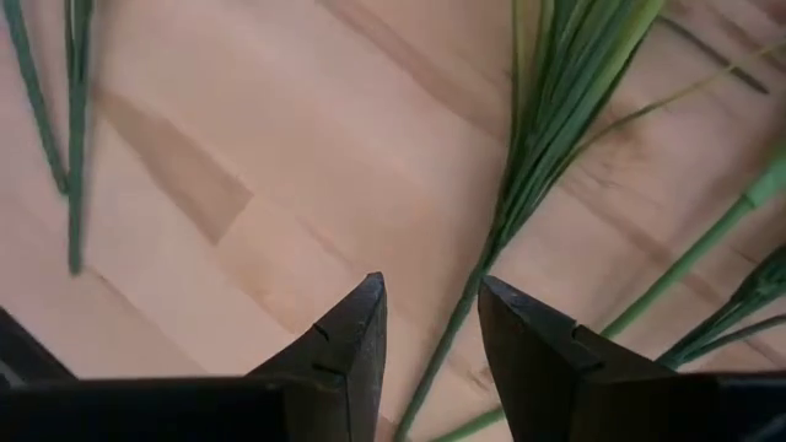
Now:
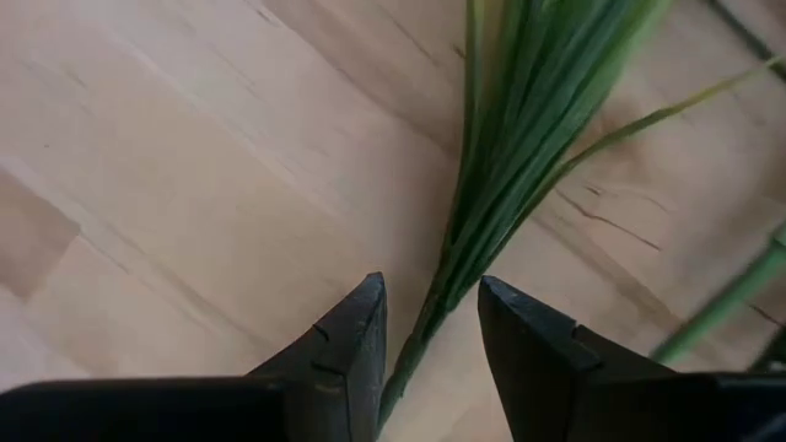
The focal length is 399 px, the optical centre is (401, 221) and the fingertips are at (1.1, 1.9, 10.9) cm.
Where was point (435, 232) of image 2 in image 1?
[491, 196]
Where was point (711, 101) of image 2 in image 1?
[689, 98]
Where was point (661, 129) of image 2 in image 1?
[653, 120]
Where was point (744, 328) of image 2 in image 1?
[730, 267]
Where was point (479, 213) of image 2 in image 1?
[520, 178]
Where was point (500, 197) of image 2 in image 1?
[534, 166]
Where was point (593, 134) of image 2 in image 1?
[603, 124]
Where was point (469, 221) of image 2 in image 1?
[514, 185]
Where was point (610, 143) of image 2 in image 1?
[614, 129]
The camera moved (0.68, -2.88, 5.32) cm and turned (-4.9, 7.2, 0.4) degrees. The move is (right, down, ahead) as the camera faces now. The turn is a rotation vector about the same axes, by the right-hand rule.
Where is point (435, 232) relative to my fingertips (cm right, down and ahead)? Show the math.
Match in image 1: (491, 196)
Lens distortion: small
Corrected for the turn = (491, 196) rotated by (4.9, -7.2, -0.4) degrees = (440, 162)
Disparity in y = 162 - 232 = -70 px
Pixels from centre = 162 - 221 = -59 px
Depth = (focal length · move down - pixels from centre · move ahead) / disparity = (399 · (-2.88) - (-59) · 5.32) / (-70) = (-1149.12 - (-313.88)) / (-70) = -835.24 / (-70) = 11.9 cm
Right of the camera = (x - centre x) · depth / focal length = (435 - 401) · 11.9 / 399 = 1.0 cm
Down from the camera = (y - centre y) · depth / focal length = (232 - 221) · 11.9 / 399 = 0.3 cm
From the fingertips = (right, down, depth) - fingertips = (1.0, 0.3, 11.9) - (1.1, 1.9, 10.9) = (-0.1, -1.6, 1.0) cm
Would the fingertips close on that exact spot? maybe
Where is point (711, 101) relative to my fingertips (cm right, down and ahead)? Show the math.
Match in image 1: (689, 98)
Lens distortion: small
Corrected for the turn = (689, 98) rotated by (4.9, -7.2, -0.4) degrees = (625, 69)
Disparity in x = 625 - 711 = -86 px
Pixels from centre = 625 - 401 = 224 px
Depth = (focal length · move right - pixels from centre · move ahead) / disparity = (399 · 0.68 - 224 · 5.32) / (-86) = (271.32 - 1191.68) / (-86) = -920.36 / (-86) = 10.7 cm
Right of the camera ≈ 8.5 cm
Down from the camera ≈ -3.3 cm
From the fingertips = (right, down, depth) - fingertips = (8.5, -3.3, 10.7) - (1.1, 1.9, 10.9) = (7.4, -5.2, -0.2) cm
Would the fingertips close on that exact spot? no
